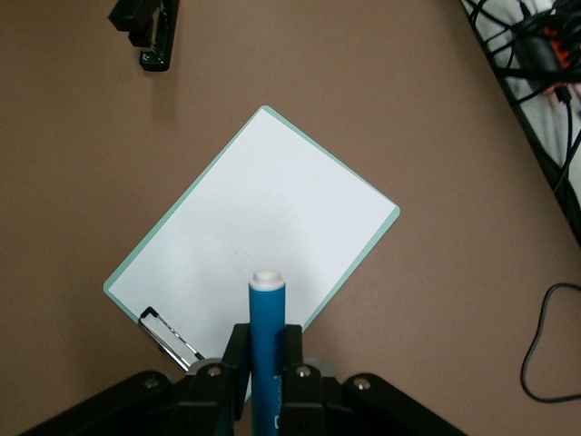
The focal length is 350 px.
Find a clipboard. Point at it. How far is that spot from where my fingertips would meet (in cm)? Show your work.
Where the fingertips would meet: pixel (269, 347), depth ≈ 16.4 cm
Clipboard: pixel (275, 203), depth ≈ 43.1 cm
Ahead = object depth - fingertip depth = 43.1 - 16.4 = 26.7 cm
Right of the fingertips ≈ -1.0 cm
Down from the fingertips ≈ -7.9 cm
Distance = sqrt(ahead^2 + right^2 + down^2) = sqrt(26.7^2 + (-1.0)^2 + (-7.9)^2) = 27.9 cm
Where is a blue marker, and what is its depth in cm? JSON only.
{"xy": [267, 283], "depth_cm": 14.8}
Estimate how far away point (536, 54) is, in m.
0.422
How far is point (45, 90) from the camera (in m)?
0.484
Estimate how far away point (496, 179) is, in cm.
41.8
